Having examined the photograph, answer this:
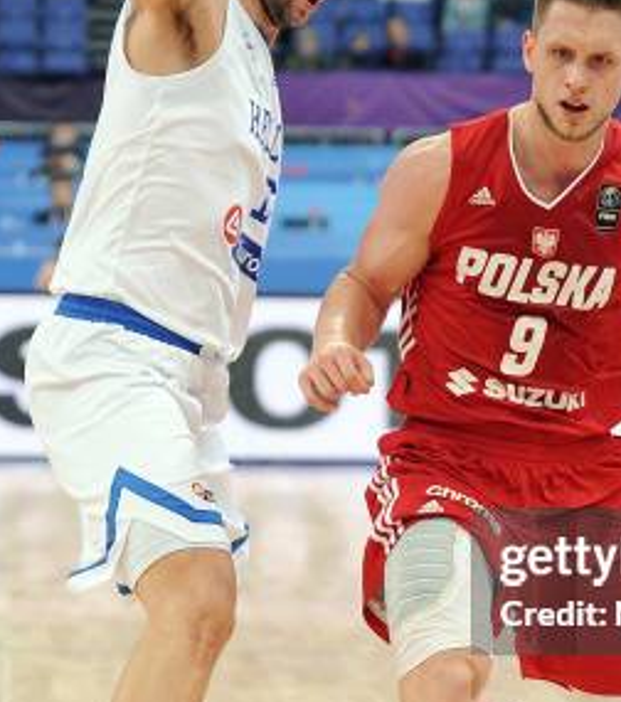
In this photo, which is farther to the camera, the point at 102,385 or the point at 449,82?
the point at 449,82

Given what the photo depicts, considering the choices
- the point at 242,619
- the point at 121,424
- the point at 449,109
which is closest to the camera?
the point at 121,424

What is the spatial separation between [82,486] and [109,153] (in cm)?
65

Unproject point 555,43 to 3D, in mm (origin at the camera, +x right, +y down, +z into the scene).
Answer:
(452, -569, 4428)

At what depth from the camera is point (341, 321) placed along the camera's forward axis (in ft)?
14.2

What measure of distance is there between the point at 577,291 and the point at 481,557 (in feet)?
1.93

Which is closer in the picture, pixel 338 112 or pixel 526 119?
pixel 526 119

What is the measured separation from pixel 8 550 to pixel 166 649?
6728 mm

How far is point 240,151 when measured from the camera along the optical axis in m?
4.54

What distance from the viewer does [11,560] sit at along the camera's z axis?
34.5 ft

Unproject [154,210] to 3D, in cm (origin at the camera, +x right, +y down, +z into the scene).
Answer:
(-29, -26, 452)

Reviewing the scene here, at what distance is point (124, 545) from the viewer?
14.0 feet

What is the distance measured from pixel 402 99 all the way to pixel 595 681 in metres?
14.0

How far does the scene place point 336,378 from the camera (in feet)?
13.2

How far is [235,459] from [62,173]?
4.13m

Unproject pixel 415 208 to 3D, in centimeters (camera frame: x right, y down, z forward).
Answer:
(20, -27, 454)

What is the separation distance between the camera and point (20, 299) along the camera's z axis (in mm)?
14571

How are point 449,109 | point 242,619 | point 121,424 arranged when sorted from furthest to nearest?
point 449,109 → point 242,619 → point 121,424

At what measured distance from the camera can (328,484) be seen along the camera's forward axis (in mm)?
13791

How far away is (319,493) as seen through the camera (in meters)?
13.2

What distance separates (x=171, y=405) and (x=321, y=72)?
46.5 ft

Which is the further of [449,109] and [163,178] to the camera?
[449,109]

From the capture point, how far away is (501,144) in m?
4.59
